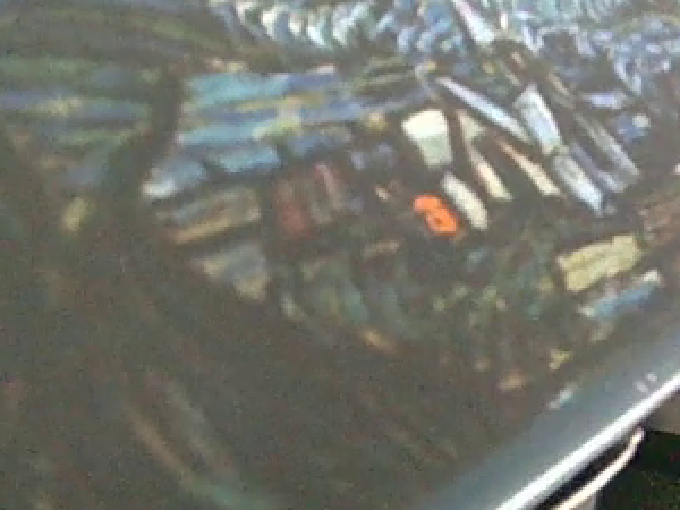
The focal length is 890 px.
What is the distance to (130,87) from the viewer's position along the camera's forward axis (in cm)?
6.9

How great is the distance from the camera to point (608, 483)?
157 millimetres

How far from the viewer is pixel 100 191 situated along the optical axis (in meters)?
0.063

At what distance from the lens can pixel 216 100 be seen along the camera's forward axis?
72 millimetres

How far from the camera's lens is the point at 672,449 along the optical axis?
0.161 meters
